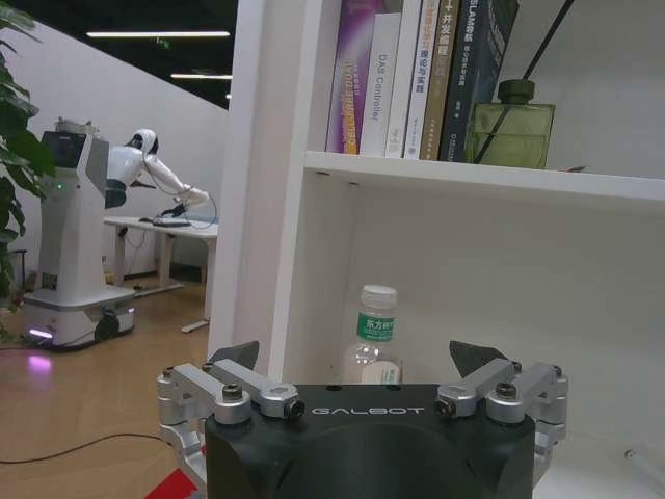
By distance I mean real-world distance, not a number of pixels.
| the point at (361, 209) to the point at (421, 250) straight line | 117 mm |
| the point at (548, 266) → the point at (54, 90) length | 3954 mm |
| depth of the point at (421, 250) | 645 mm |
